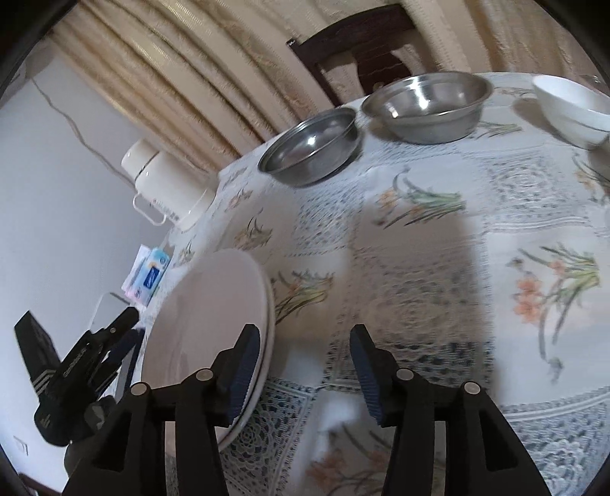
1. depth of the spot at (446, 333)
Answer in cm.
11.0cm
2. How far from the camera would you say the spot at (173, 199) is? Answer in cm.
44.4cm
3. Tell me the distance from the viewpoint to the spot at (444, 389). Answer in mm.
69mm
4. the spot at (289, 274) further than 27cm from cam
No
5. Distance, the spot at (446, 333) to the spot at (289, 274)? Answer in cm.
14.0cm
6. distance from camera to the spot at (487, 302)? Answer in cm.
10.4cm
